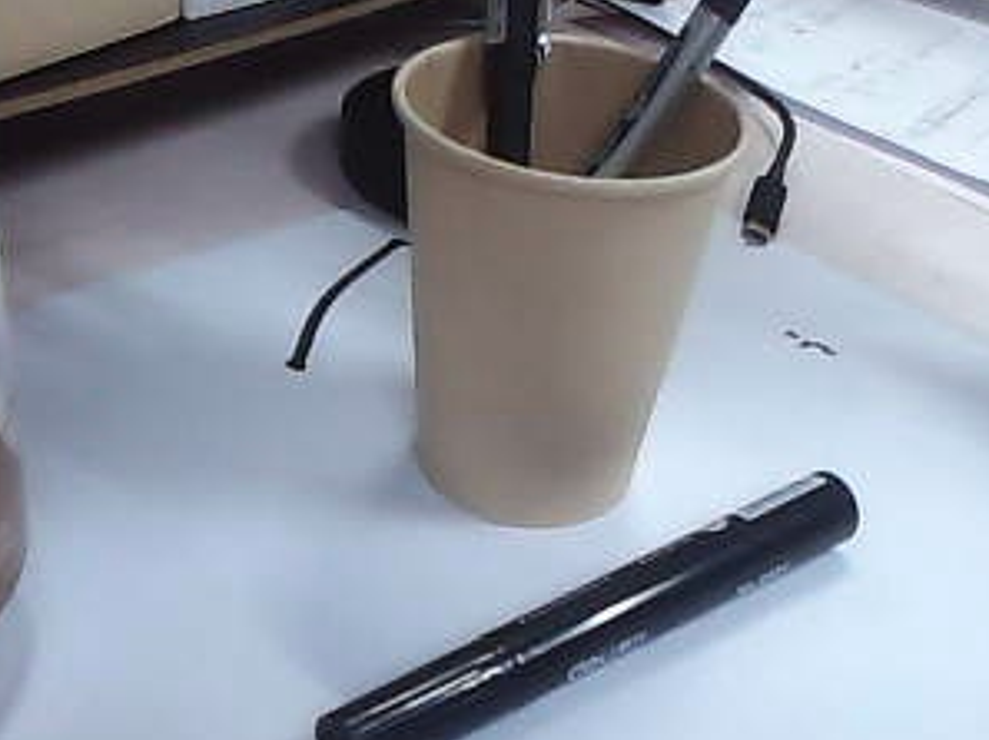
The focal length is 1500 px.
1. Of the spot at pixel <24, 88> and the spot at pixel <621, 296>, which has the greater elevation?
The one that's higher is the spot at pixel <621, 296>.
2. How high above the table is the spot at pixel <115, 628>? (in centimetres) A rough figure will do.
Relative to the table, the height of the spot at pixel <115, 628> is 0 centimeters.
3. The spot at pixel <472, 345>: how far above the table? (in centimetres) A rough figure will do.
Measured up from the table, the spot at pixel <472, 345> is at 5 centimeters.
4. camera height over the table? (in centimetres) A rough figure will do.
The lens's height over the table is 21 centimeters.
